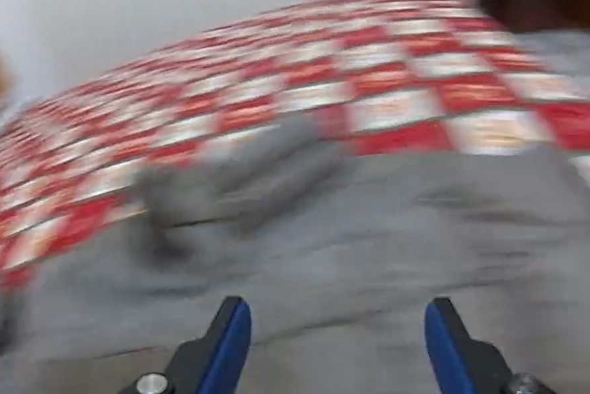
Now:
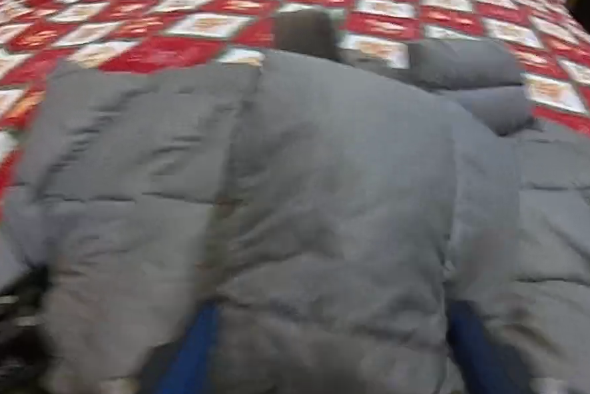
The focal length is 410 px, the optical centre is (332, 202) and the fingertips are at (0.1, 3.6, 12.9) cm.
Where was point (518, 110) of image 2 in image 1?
[310, 171]
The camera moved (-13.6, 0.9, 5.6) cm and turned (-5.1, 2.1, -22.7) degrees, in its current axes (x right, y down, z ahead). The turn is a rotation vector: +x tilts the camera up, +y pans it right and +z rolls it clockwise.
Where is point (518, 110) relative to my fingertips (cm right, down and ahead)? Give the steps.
Same point in image 1: (310, 171)
Lens distortion: too large to triangulate
Depth by eye: about 27.7 cm
Right of the camera: about 13.8 cm
Down from the camera: about -6.9 cm
From the fingertips = (right, down, depth) - fingertips = (13.8, -6.9, 27.7) - (0.1, 3.6, 12.9) = (13.7, -10.5, 14.8) cm
Would the fingertips close on that exact spot? no
